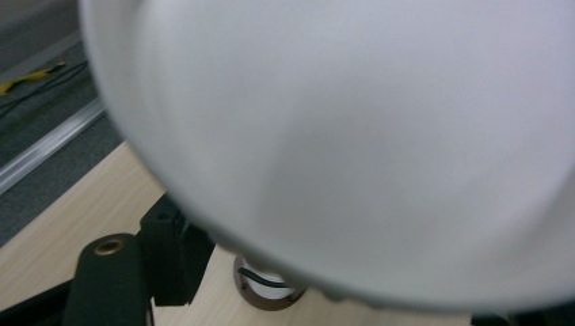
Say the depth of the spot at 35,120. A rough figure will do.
I'd estimate 1.3m.

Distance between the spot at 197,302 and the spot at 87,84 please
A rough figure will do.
I get 1.4m.

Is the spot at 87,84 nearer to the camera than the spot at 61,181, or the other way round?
The spot at 61,181 is nearer the lens.

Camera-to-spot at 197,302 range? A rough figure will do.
Roughly 0.4m from the viewpoint.

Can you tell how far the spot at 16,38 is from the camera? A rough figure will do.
1.5m, roughly.

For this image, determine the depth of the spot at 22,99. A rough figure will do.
1.3m, roughly.

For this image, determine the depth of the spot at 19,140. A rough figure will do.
Depth: 1.2m.

